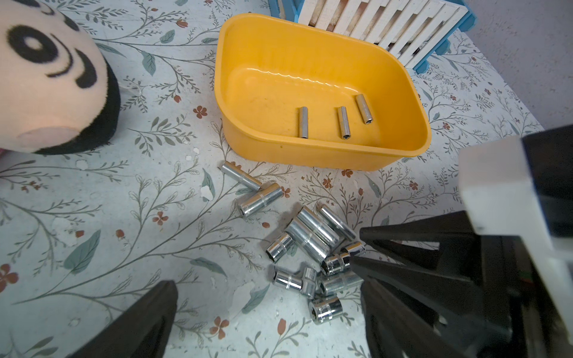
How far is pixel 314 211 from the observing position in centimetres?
22.5

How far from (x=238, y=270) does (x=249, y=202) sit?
0.196 feet

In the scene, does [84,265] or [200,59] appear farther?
[200,59]

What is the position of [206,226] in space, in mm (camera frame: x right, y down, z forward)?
(-63, 44, 192)

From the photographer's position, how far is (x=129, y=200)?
18.5cm

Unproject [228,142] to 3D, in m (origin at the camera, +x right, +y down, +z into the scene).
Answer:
(-0.048, -0.035, 0.219)

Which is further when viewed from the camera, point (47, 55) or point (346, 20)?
point (346, 20)

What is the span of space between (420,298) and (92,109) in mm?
260

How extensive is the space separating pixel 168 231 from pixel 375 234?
0.625ft

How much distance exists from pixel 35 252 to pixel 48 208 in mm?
32

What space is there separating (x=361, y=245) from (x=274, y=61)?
24.4 cm

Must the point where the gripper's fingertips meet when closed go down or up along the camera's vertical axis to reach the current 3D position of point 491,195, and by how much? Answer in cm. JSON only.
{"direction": "up", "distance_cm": 4.2}

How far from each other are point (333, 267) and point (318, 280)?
0.063 feet

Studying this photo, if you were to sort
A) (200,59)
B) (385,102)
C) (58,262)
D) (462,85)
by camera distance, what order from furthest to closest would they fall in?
(462,85) > (385,102) > (200,59) > (58,262)

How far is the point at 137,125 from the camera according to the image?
0.214 m

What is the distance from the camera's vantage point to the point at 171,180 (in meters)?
0.201

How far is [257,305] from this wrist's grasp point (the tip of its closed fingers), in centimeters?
9.9

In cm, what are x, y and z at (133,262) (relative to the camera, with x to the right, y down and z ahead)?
(-11.5, 6.7, 16.8)

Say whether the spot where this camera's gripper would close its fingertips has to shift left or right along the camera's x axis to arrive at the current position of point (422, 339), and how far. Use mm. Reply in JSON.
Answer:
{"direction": "right", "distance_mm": 43}

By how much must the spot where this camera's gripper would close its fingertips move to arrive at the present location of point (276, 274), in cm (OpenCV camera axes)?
(0.4, 3.4, 9.0)

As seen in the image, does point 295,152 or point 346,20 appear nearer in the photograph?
point 295,152

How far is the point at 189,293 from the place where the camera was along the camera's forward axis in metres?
0.168

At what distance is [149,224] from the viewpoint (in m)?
0.181

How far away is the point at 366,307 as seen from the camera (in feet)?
0.300

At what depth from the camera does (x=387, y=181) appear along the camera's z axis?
26.4 cm

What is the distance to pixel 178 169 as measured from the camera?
20.7 centimetres

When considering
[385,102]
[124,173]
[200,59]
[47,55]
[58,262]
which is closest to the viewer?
[47,55]
